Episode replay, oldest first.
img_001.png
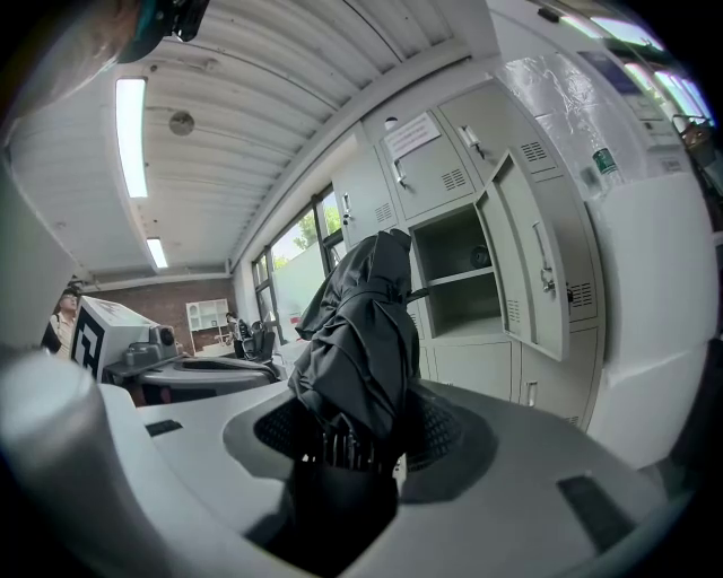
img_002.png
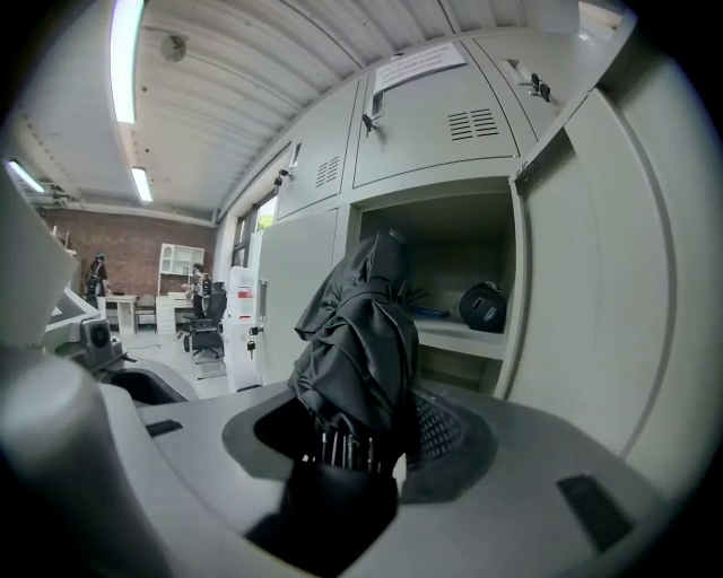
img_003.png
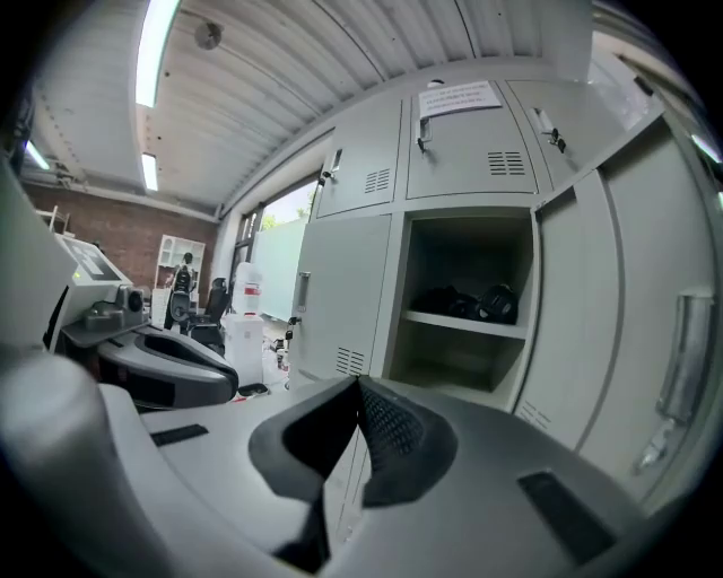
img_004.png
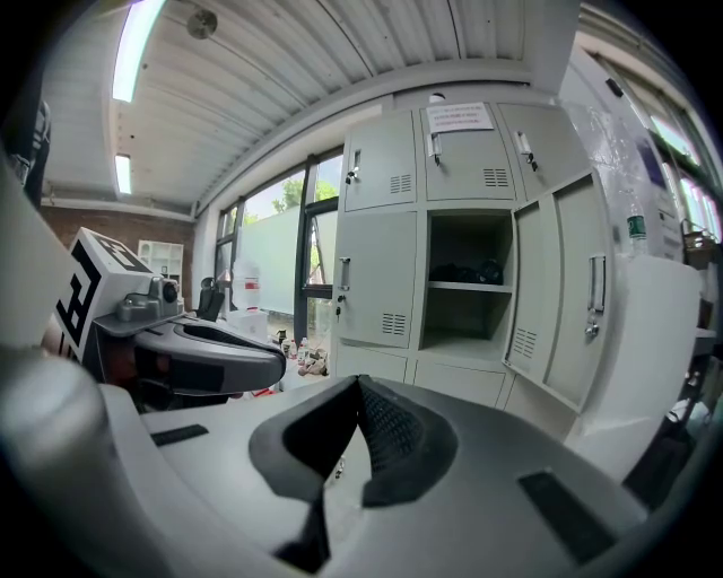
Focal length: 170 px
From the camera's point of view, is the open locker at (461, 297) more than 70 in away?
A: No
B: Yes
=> A
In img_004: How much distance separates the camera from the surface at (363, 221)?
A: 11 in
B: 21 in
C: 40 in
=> B
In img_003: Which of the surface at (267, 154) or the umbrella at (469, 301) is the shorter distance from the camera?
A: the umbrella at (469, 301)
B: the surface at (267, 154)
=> A
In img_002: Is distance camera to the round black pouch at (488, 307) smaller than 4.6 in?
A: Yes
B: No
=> B
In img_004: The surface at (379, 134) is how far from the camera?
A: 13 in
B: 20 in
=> B
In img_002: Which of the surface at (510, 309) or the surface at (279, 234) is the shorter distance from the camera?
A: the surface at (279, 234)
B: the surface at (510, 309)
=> B
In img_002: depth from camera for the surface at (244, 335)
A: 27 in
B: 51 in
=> B
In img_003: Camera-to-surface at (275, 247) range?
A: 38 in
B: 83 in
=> B
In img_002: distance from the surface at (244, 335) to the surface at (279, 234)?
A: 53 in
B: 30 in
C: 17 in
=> A
